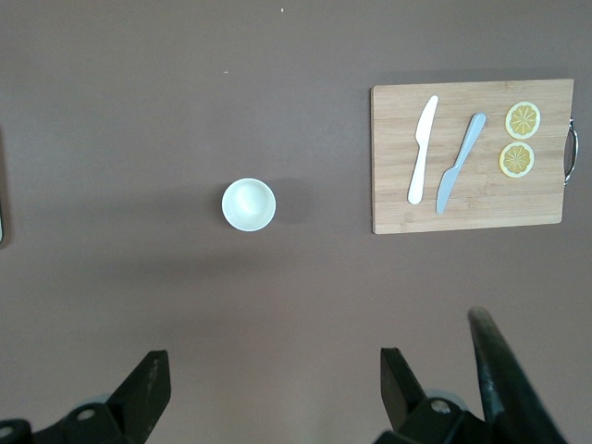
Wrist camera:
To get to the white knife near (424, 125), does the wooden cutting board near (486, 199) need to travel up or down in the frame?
up

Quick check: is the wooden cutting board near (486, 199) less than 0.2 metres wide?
no

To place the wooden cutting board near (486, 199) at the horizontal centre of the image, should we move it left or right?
left

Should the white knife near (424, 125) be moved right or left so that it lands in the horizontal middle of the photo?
left

